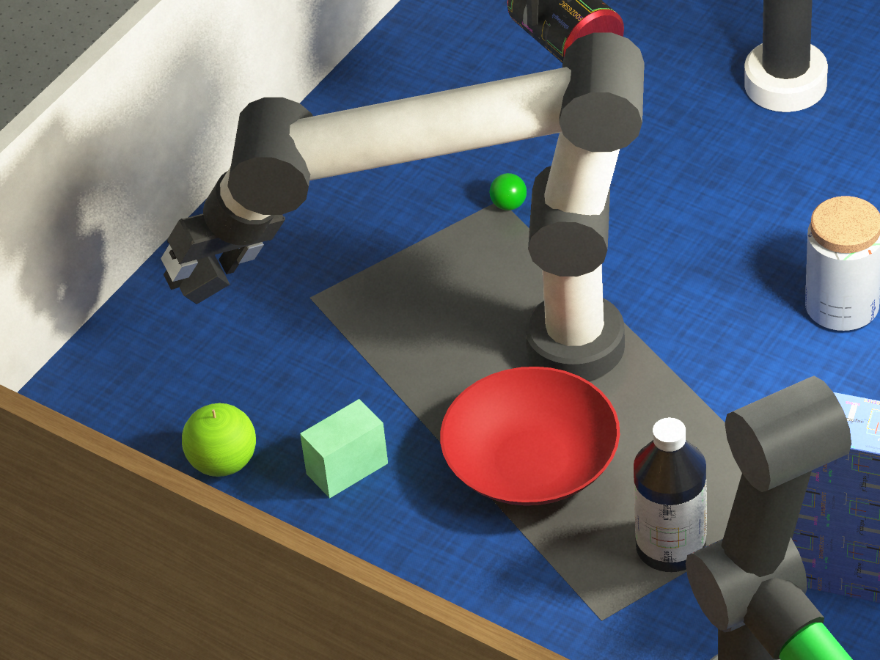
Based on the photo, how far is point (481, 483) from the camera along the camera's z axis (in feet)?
9.341

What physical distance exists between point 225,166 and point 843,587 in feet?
2.852

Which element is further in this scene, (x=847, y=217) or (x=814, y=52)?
(x=814, y=52)

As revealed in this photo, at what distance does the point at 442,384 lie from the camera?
295.9 centimetres

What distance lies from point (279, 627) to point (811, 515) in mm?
559

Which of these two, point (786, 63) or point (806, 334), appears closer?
point (806, 334)

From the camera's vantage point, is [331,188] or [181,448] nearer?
[181,448]

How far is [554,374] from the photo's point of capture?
2905 millimetres

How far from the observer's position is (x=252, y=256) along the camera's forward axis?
292.7cm

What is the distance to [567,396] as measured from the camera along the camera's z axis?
2.904 meters

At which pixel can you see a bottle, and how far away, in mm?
[669,498], 2693 mm

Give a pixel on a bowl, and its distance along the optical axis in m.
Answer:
(529, 435), 2.899 m

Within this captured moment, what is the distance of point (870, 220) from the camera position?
2.898 metres

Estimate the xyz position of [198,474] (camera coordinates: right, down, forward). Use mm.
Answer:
(-241, 144, 2899)

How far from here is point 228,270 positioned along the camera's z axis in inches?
115.93

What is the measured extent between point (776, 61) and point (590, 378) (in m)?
0.465

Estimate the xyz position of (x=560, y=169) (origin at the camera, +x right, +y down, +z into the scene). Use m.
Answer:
(0.115, -0.154, 2.771)

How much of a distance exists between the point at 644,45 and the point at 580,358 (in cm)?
51.8

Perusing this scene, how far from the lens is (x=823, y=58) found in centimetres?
320.8
